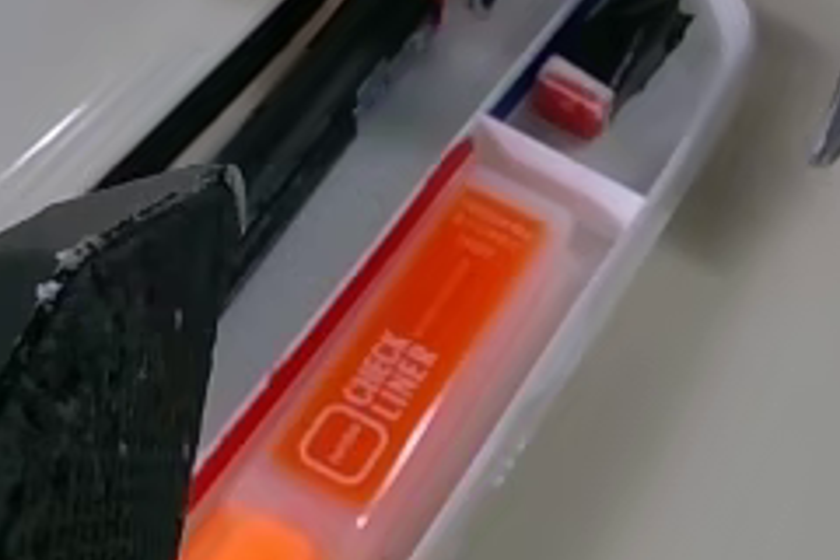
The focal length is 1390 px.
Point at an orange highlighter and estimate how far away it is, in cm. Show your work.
Position in the image: (376, 414)
Edge pixels: (249, 413), (421, 533)
Size in pixels = sqrt((421 - 249)**2 + (533 - 413)**2) = 210 px
Real size ~ 3.3 cm
Depth = focal length * real size / size in pixels = 1390 * 3.3 / 210 = 21.8 cm
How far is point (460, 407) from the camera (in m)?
0.23
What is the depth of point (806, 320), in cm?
27.0
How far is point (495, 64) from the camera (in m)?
0.29
